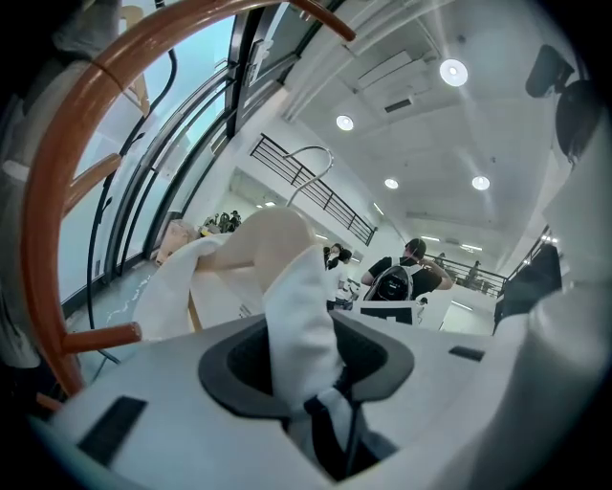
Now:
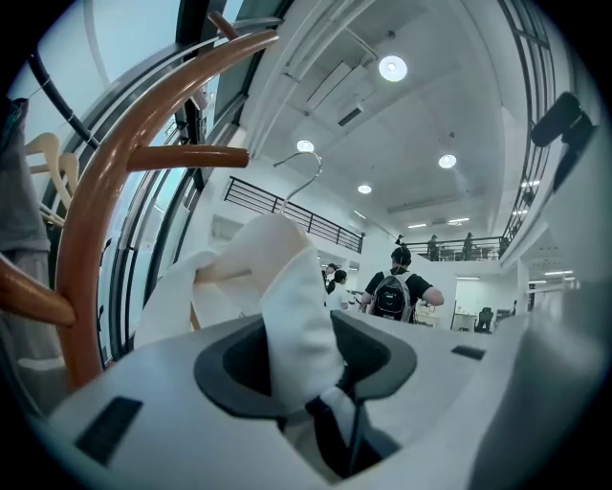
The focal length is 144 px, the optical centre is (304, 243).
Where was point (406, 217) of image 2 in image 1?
[422, 226]
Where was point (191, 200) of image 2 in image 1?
[219, 145]
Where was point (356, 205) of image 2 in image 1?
[377, 197]
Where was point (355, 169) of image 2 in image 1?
[387, 161]
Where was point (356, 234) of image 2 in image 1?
[369, 226]
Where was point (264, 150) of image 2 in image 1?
[302, 116]
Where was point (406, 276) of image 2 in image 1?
[415, 269]
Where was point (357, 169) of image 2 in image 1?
[389, 162]
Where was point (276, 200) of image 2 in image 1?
[301, 169]
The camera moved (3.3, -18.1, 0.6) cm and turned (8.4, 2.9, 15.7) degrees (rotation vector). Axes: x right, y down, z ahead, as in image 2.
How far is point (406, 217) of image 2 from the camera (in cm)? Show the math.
In image 1: (422, 226)
Lens distortion: too large to triangulate
Depth ≈ 706.2 cm
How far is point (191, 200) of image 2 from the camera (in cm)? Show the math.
In image 1: (219, 145)
Lens distortion: too large to triangulate
Depth ≈ 236.0 cm
